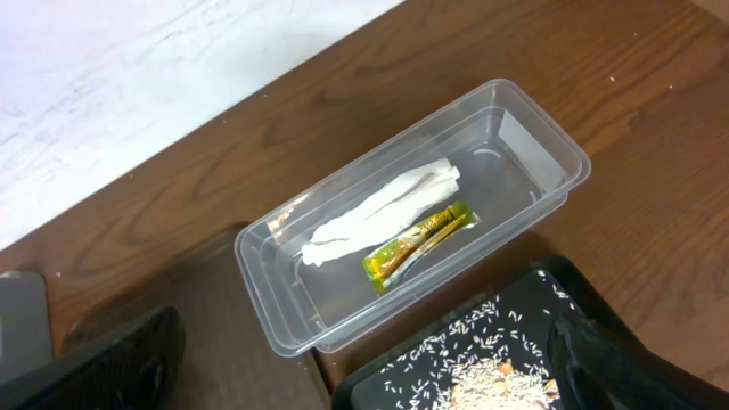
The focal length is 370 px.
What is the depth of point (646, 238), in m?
0.379
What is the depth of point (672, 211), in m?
0.382
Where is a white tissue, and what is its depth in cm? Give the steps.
Position in the image: (422, 187)
Edges: (307, 263), (455, 167)
Span in the image = √((455 − 307)² + (263 − 167)²) = 176 px
Real span ≈ 19.8 cm
Depth = focal length × real span / span in the image = 370 × 19.8 / 176 = 41.6 cm
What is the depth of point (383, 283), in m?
0.398
